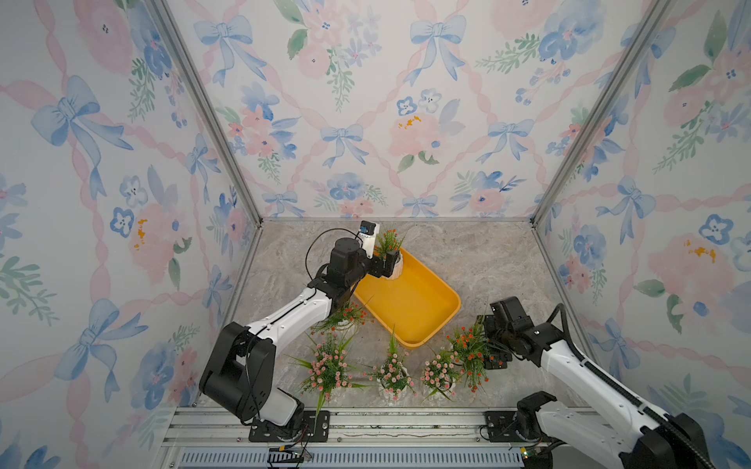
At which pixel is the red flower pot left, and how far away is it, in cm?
(343, 324), 87.5 cm
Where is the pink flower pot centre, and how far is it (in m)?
(393, 379), 0.687 m
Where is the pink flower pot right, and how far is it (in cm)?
(439, 376), 70.0 cm
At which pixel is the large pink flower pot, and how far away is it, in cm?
(329, 370), 69.3 cm
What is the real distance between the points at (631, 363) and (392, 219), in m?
0.904
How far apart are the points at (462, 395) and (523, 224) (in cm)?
75.3
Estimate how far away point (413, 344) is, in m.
0.827
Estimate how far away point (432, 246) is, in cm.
114.5
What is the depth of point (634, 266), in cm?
78.8
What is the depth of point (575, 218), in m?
1.030
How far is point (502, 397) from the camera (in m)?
0.807
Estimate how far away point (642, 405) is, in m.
0.436
